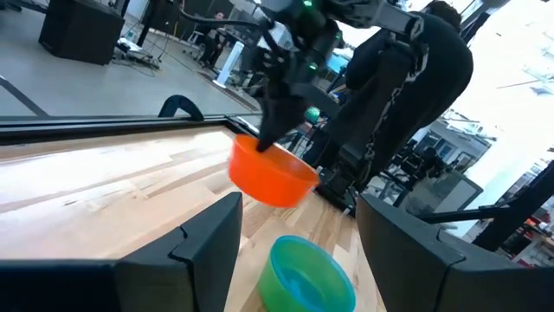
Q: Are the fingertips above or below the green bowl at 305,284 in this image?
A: Above.
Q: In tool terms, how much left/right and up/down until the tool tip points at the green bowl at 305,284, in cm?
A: 2.6 cm to the right, 24.1 cm down.
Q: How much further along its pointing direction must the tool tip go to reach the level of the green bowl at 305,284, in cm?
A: Approximately 20.8 cm.
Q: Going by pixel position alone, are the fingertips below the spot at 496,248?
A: No.
